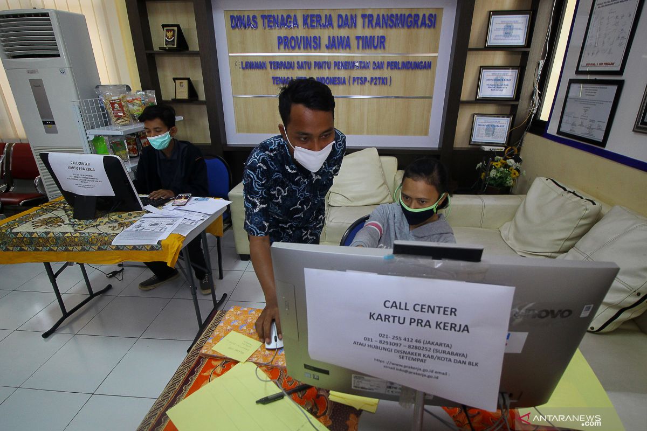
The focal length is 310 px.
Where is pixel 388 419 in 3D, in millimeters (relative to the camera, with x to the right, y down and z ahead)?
(148, 466, 714)

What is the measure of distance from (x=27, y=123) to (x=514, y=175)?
4.27 m

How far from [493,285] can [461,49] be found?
2.77 m

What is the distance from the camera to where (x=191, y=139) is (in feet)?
11.1

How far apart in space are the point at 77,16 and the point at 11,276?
2.30m

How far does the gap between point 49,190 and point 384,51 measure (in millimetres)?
3427

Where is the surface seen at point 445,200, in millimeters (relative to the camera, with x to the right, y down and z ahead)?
(524, -66, 1352)

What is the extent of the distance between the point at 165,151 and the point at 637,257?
2864 millimetres

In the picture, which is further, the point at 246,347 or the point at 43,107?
the point at 43,107

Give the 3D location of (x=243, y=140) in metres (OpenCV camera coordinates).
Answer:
(-0.84, -0.79, 3.30)

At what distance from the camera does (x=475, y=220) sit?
2525mm

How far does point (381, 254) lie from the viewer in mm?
510

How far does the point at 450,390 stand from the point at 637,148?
2134 millimetres

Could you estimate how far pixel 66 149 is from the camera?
2.83 m

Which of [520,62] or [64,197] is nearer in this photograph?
[64,197]

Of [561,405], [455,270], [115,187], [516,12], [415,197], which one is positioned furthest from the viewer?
[516,12]

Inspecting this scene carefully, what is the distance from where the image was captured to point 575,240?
1.93 meters

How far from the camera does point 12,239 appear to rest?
1.64 meters

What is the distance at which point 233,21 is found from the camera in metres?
2.89

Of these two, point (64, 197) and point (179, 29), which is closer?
point (64, 197)

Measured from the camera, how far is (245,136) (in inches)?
129

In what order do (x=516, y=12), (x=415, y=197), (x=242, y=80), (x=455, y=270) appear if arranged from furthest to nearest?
(x=242, y=80), (x=516, y=12), (x=415, y=197), (x=455, y=270)

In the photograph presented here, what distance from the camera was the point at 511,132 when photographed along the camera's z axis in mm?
2932
